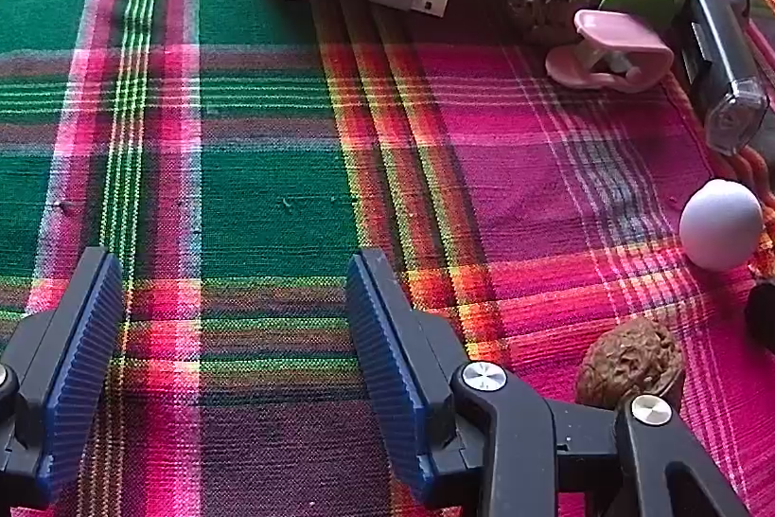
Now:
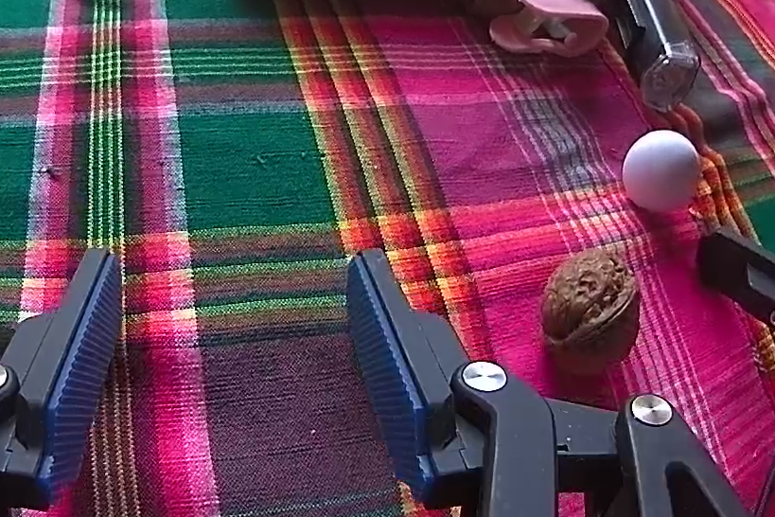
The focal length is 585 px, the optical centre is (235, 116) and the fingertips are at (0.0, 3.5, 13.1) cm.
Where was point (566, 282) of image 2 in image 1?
[606, 358]
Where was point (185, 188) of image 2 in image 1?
[203, 232]
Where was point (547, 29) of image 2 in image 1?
[608, 63]
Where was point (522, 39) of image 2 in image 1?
[581, 73]
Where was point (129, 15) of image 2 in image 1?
[159, 39]
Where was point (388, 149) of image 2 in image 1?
[426, 195]
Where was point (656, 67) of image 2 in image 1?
[722, 106]
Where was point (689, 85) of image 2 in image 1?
[756, 126]
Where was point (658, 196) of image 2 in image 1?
[716, 253]
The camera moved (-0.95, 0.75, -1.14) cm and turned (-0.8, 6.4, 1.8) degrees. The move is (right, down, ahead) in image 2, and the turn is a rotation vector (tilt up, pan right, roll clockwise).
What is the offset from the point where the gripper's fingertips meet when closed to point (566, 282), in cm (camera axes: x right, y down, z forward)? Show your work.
Same point in image 1: (606, 358)
Lens distortion: too large to triangulate
Depth by eye: about 11.2 cm
Right of the camera: about 7.4 cm
Down from the camera: about 3.7 cm
Offset = (right, down, depth) - fingertips = (7.4, 3.7, 11.2) - (0.0, 3.5, 13.1) = (7.4, 0.2, -1.9) cm
Between the fingers? no
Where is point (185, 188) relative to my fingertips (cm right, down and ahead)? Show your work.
Same point in image 1: (203, 232)
Lens distortion: small
Without the rotation = (203, 232) rotated by (0.8, -6.4, -1.8) degrees = (141, 227)
Disparity in x = 141 - 185 = -44 px
Pixels from centre = 141 - 235 = -94 px
Depth = (focal length * move right - pixels from centre * move ahead) / disparity = (585 * (-0.95) - (-94) * (-1.14)) / (-44) = (-555.75 - 107.16) / (-44) = -662.91 / (-44) = 15.1 cm
Right of the camera = (x - centre x) * depth / focal length = (185 - 235) * 15.1 / 585 = -1.3 cm
Down from the camera = (y - centre y) * depth / focal length = (188 - 116) * 15.1 / 585 = 1.9 cm
Offset = (right, down, depth) - fingertips = (-1.3, 1.9, 15.1) - (0.0, 3.5, 13.1) = (-1.3, -1.6, 2.0) cm
Between the fingers? no
